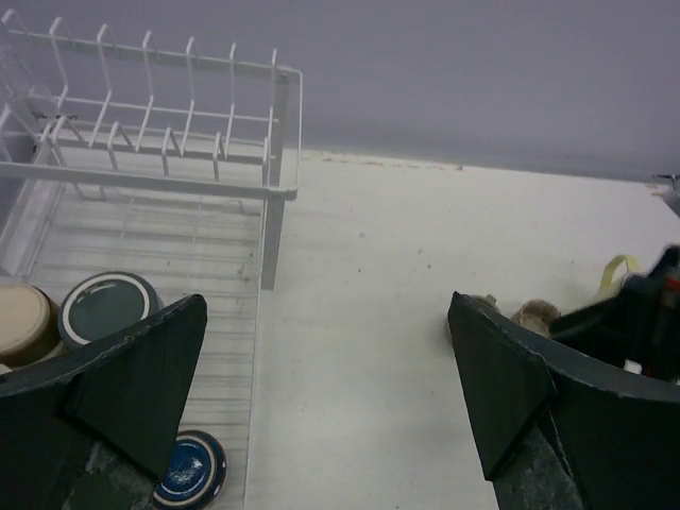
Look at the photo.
Give the 3D distance separating the spot at (x=185, y=83) and the spot at (x=533, y=486).
about 26.0 in
Figure out whether the spot at (x=533, y=486) or the spot at (x=286, y=71) is nearer the camera.
the spot at (x=533, y=486)
Tell me if the spot at (x=185, y=83) is beyond 10 in from the camera.
yes
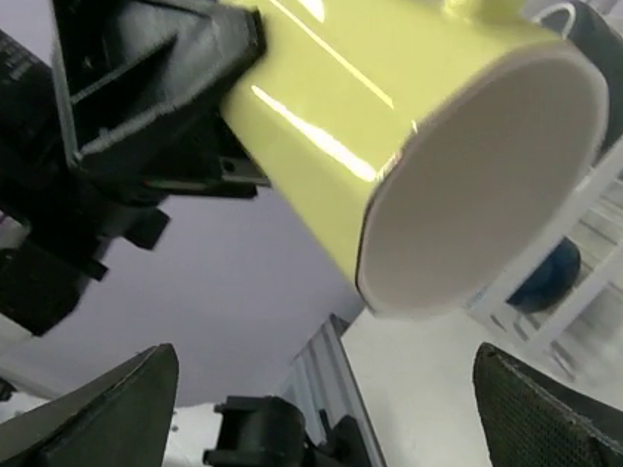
Give the 3D distance separating the spot at (x=86, y=392) and the spot at (x=184, y=303).
about 25.3 in
Figure out whether the spot at (x=184, y=303) or the spot at (x=233, y=120) is nearer the camera.
the spot at (x=233, y=120)
Tell me if the spot at (x=86, y=392) is beyond 2 in from the camera.
yes
